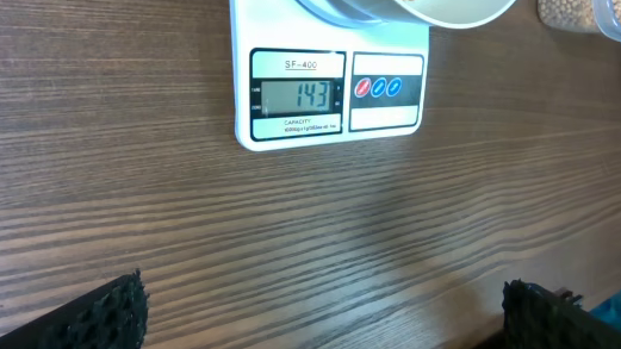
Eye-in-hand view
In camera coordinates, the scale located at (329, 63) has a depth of ten inches.
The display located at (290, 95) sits nine inches from the camera.
